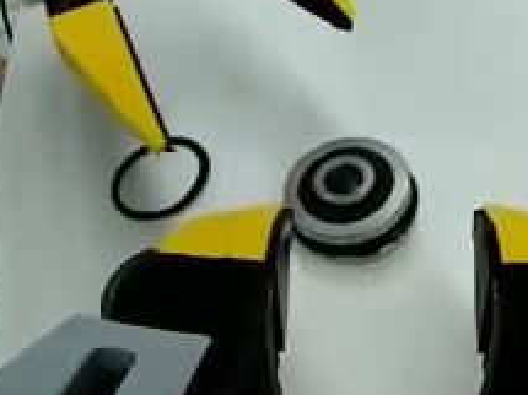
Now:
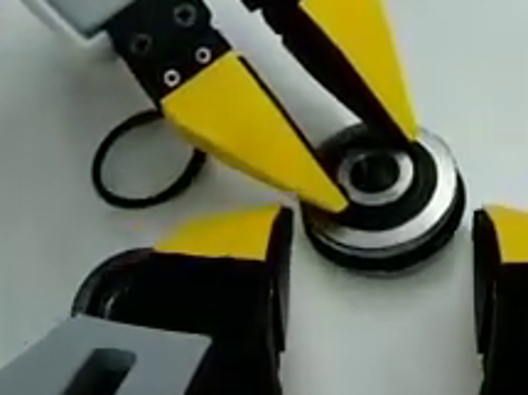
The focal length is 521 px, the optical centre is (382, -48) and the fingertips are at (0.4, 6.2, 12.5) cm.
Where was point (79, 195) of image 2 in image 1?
[100, 212]
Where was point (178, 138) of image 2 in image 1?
[186, 150]
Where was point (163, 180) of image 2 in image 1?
[176, 192]
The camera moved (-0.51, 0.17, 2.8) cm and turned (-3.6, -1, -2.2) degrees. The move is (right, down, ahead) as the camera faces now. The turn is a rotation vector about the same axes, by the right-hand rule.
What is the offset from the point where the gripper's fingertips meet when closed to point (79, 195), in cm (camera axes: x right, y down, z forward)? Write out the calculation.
In image 1: (100, 212)
Lens distortion: too large to triangulate
Estimated depth: about 13.9 cm
Right of the camera: about -10.1 cm
Down from the camera: about 8.1 cm
Offset = (right, down, depth) - fingertips = (-10.1, 8.1, 13.9) - (0.4, 6.2, 12.5) = (-10.5, 1.9, 1.4) cm
Between the fingers? no
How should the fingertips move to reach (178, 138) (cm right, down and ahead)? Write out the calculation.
In image 1: (186, 150)
Lens distortion: too large to triangulate
Estimated depth: about 16.0 cm
Right of the camera: about -7.0 cm
Down from the camera: about 6.4 cm
Offset = (right, down, depth) - fingertips = (-7.0, 6.4, 16.0) - (0.4, 6.2, 12.5) = (-7.4, 0.2, 3.5) cm
Between the fingers? no
